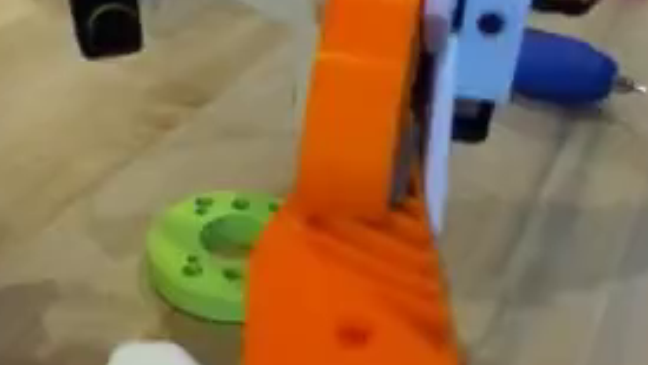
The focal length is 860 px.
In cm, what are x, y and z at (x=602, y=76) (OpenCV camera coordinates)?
(19.7, -7.4, 61.2)

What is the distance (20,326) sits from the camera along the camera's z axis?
39.6 centimetres

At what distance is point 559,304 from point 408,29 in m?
0.319

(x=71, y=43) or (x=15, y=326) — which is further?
(x=71, y=43)

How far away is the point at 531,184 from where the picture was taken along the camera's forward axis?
54.2 centimetres

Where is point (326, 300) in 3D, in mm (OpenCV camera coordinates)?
(0, 20, 141)

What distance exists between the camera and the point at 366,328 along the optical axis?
135mm

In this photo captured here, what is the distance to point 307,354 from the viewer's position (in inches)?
5.17

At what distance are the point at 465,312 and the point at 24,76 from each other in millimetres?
350

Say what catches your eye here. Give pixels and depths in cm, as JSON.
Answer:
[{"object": "wedge", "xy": [354, 323], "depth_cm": 13.6}]

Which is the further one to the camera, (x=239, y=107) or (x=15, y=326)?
(x=239, y=107)

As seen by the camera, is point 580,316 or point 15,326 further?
point 580,316

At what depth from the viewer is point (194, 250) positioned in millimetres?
424

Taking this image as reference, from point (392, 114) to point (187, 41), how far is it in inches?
21.04

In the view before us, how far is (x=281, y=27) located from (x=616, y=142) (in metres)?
0.279

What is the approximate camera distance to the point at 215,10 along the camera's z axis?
722mm

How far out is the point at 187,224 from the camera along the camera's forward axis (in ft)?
1.440

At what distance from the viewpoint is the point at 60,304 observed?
1.348 feet
